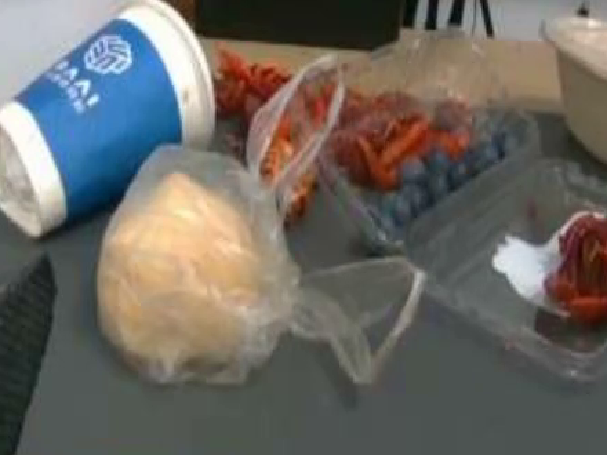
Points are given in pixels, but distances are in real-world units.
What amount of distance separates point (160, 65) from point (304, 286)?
0.458ft

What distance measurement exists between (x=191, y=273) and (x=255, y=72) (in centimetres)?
27.2

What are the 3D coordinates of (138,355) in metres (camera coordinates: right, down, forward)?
(-0.072, 0.041, 0.290)

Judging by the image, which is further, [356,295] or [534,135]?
[534,135]

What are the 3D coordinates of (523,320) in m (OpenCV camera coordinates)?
(0.114, 0.036, 0.357)

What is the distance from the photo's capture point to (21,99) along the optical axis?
363 mm

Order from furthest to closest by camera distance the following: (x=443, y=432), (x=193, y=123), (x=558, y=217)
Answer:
(x=558, y=217)
(x=193, y=123)
(x=443, y=432)

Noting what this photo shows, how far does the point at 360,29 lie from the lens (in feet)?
2.413

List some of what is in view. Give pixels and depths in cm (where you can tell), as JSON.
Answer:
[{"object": "clear trays", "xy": [494, 226]}, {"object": "blue-and-white paper cup", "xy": [93, 110], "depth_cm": 37.1}, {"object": "dark mat", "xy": [465, 408], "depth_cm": 30.2}]

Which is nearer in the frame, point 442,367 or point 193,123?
point 442,367

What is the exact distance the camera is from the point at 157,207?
30.1cm

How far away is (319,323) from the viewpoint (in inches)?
12.79

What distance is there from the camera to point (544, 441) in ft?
0.955

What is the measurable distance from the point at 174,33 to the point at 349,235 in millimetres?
142

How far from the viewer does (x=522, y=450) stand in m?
0.287

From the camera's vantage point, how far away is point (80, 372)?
29.2 centimetres

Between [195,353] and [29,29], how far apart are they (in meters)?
0.259

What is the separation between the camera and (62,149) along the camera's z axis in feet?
1.177
